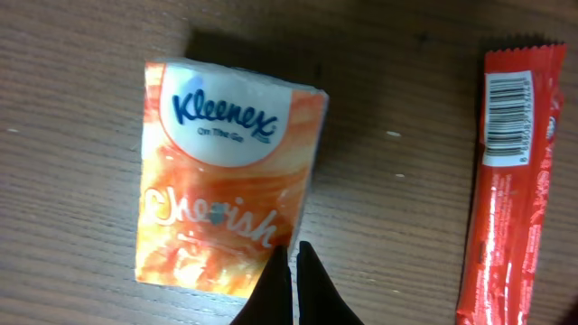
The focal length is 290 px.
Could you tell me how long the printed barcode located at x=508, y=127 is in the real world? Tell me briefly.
Probably 32 millimetres.

